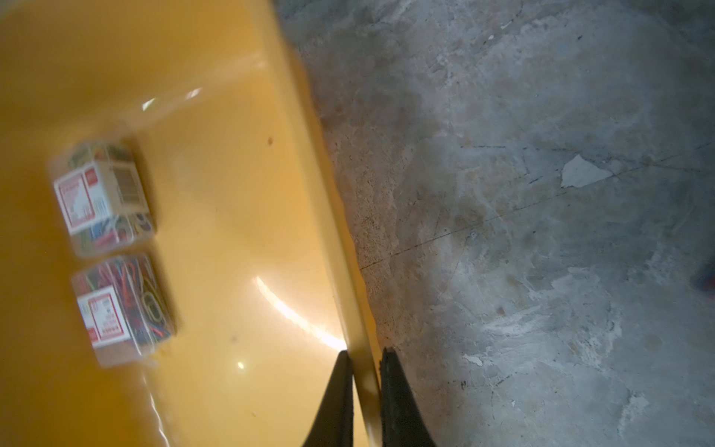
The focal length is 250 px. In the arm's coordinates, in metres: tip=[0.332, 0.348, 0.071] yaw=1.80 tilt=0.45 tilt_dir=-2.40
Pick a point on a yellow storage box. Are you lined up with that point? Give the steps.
Yellow storage box: pixel (231, 201)
Going straight down, the gripper lands at: (365, 364)
Gap right in the picture ≈ -0.102 m
Gap up in the picture ≈ 0.057 m
Picture right, in the arm's axes = (cos(yaw), sin(yaw)) = (cos(1.80), sin(1.80)) = (-0.227, 0.974)
Picture up, in the arm's axes = (-sin(yaw), cos(yaw)) = (-0.974, -0.227)
Move = gap right × picture right + gap up × picture up = -0.102 × (-0.227, 0.974) + 0.057 × (-0.974, -0.227) = (-0.032, -0.112) m
Goal = tip + move = (0.332, 0.348) + (-0.032, -0.112) = (0.300, 0.236) m
Length of the move = √((-0.032)² + (-0.112)²) = 0.116 m
Lined up (within 0.02 m)? 0.116 ≥ 0.02, so no
